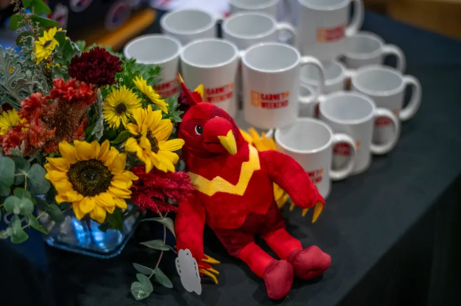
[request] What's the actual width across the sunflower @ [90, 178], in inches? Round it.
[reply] 4 inches
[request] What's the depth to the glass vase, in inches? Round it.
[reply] 46 inches
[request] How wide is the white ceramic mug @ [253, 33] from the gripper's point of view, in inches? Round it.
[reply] 3 inches
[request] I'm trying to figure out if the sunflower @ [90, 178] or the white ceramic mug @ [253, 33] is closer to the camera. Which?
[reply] the sunflower
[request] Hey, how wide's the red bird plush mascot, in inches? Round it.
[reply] 8 inches
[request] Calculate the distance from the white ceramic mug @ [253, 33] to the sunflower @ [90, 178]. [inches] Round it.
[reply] 21 inches
